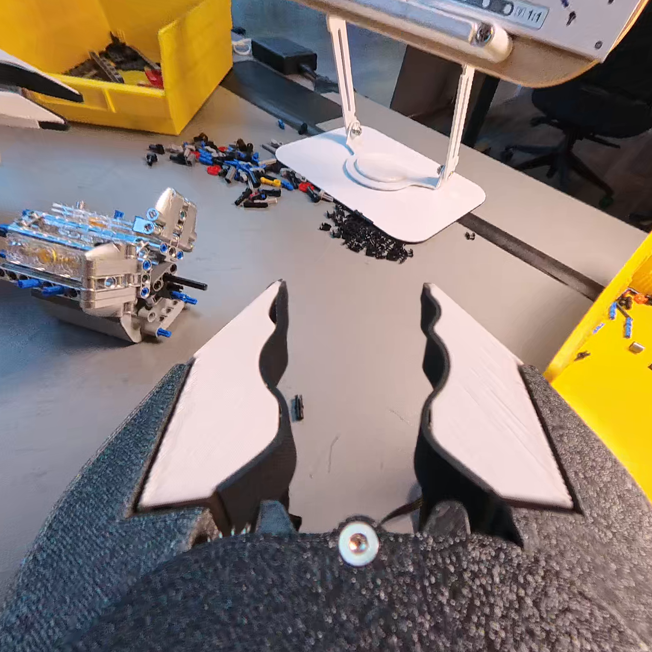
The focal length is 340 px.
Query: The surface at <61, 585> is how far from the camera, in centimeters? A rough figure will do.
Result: 5 cm
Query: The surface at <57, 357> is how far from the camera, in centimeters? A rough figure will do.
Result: 24 cm
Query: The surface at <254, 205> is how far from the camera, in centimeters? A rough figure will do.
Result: 35 cm
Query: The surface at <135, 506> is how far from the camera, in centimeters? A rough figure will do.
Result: 6 cm
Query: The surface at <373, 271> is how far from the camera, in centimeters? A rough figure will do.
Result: 31 cm
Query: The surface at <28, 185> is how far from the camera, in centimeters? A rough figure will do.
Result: 36 cm
